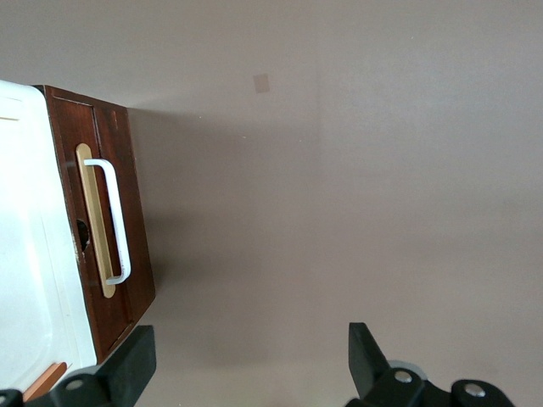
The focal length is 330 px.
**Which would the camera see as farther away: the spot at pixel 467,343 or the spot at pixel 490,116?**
spot at pixel 467,343

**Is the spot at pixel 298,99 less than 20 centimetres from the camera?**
no

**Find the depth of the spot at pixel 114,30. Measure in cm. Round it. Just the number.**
52

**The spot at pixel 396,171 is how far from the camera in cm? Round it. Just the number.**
57

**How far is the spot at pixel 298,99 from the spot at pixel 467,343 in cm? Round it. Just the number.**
58

